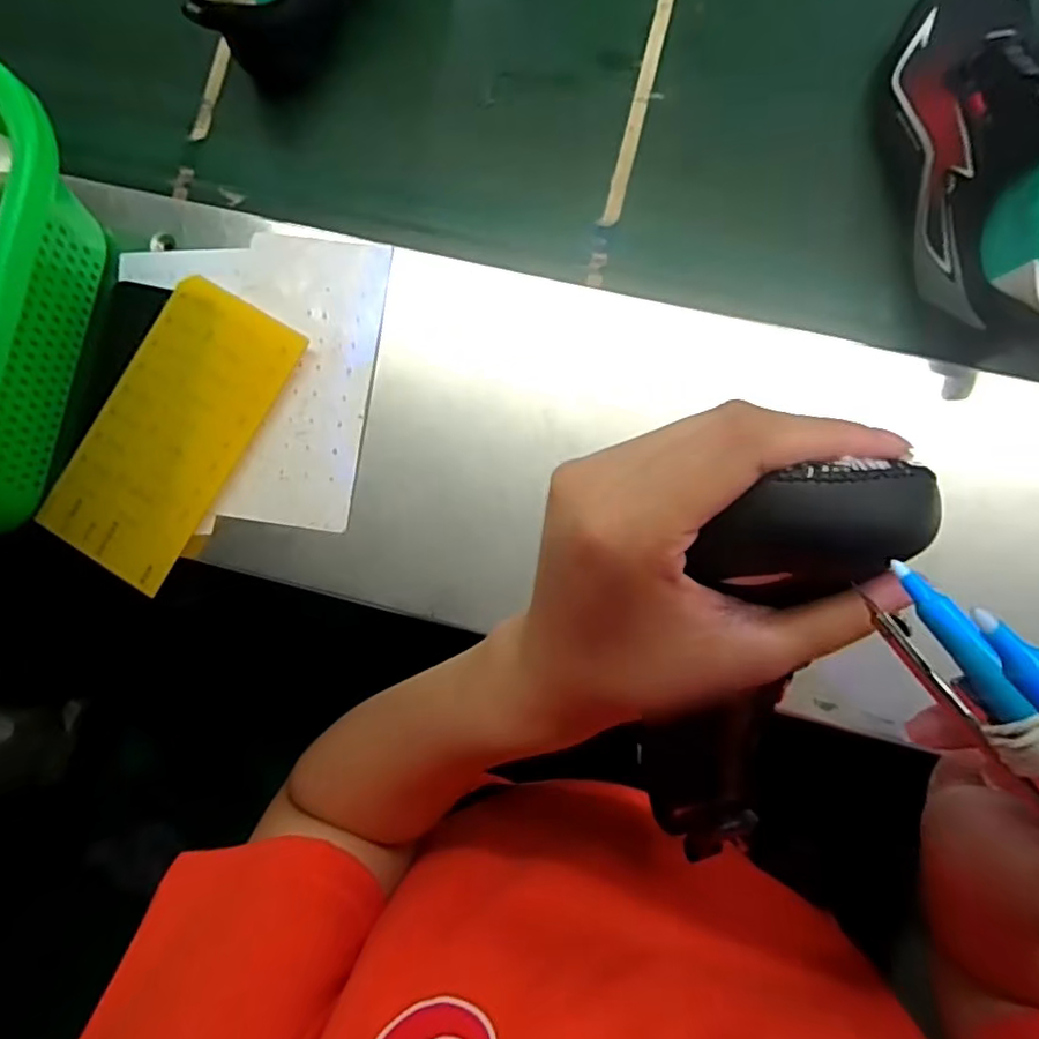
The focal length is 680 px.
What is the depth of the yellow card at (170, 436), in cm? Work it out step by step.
Endpoints: (251, 305), (95, 563)
True size ≈ 19.9 cm
Size in the image = √((251 - 95)² + (563 - 305)²) = 301 px
Distance from the camera = focal length × true size / size in the image = 680 × 19.9 / 301 = 45.0 cm
